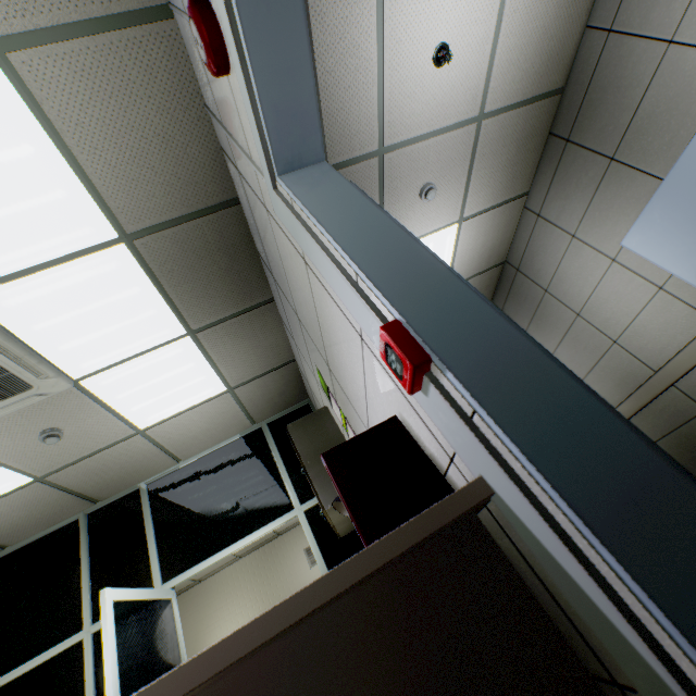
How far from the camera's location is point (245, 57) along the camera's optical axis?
3.42 ft

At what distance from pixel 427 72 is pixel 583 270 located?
2681mm

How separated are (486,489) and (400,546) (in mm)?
216

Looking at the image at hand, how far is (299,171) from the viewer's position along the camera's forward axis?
1.31 metres

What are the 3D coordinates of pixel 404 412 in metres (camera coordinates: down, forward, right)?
(0.21, 1.13, 0.18)

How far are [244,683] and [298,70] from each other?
1.57 metres

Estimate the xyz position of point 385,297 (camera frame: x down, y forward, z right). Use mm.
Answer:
(-127, 876, 94)

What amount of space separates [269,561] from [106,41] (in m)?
9.45

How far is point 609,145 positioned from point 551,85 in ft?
2.45

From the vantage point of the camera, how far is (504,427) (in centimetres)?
65

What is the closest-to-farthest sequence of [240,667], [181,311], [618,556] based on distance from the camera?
1. [618,556]
2. [240,667]
3. [181,311]

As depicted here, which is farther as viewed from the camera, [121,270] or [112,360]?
[112,360]

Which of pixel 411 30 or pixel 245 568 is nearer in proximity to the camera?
pixel 411 30

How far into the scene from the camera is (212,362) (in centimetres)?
353

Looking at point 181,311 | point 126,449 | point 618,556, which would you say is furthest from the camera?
point 126,449

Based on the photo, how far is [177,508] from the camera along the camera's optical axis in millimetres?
4125

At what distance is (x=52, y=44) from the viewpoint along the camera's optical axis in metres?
1.62

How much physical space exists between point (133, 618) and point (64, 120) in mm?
3724

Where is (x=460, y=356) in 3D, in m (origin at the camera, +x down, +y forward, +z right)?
(0.02, 0.75, 0.24)

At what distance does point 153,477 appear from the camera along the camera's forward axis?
434cm

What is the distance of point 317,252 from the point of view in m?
1.18

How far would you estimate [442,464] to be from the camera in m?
1.01

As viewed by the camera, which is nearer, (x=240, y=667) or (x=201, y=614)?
(x=240, y=667)
